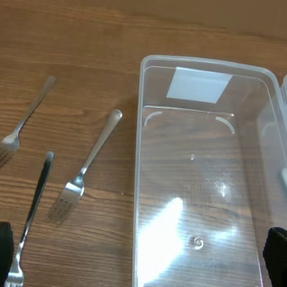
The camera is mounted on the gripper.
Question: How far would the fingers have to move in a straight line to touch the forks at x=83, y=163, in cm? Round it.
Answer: Close to 28 centimeters.

